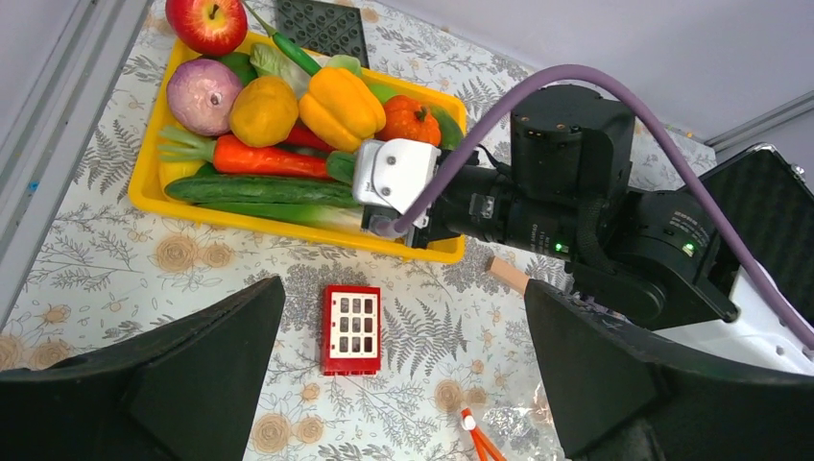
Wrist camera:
Compared with the jaws, is the green vegetable near (199,189) on the left or the right?
left

How far should the hand move laterally to line up with the yellow tray near (444,252), in inches?
1.9 in to the right

